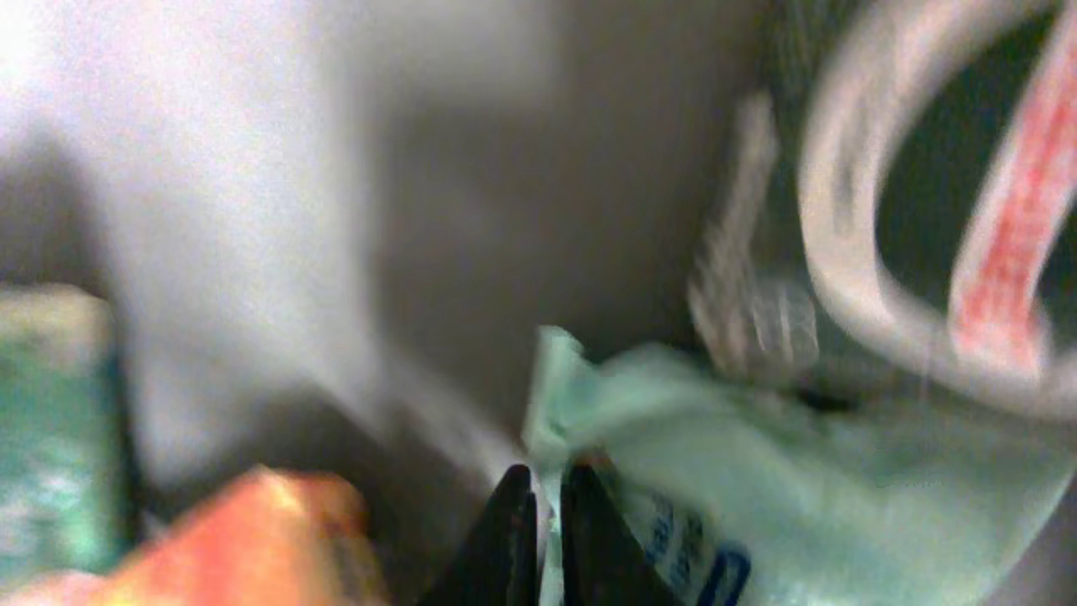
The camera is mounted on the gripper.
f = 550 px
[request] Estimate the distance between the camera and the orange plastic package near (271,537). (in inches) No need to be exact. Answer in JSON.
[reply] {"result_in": 3}
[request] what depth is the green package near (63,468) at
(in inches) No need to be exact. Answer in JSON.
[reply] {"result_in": 4}
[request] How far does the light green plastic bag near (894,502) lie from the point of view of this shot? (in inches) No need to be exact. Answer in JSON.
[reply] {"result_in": 3}
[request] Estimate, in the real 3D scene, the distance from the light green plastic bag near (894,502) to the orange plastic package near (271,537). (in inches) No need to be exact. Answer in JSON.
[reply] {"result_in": 4}
